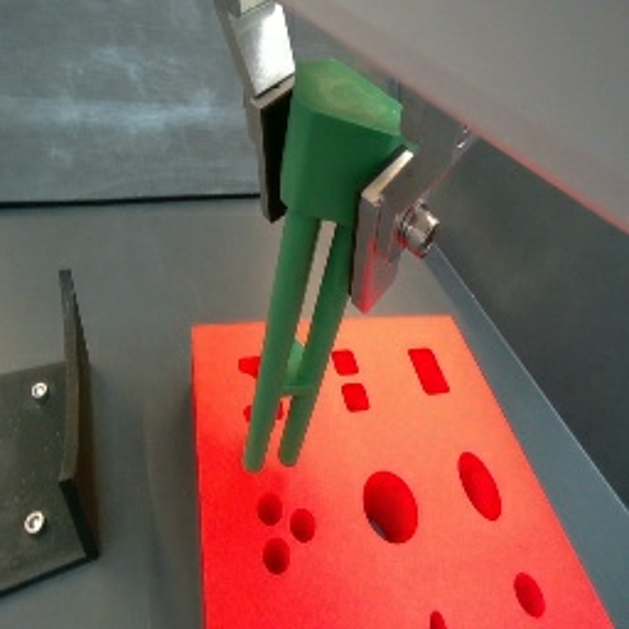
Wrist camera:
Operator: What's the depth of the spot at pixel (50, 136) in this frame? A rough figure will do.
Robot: approx. 15 in
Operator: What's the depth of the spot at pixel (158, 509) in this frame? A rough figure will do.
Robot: approx. 10 in
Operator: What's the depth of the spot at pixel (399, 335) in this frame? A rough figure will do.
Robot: approx. 13 in
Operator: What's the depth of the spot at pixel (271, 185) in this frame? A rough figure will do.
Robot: approx. 6 in
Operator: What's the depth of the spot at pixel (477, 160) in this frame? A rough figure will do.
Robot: approx. 18 in
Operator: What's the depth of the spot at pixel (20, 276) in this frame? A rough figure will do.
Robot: approx. 13 in
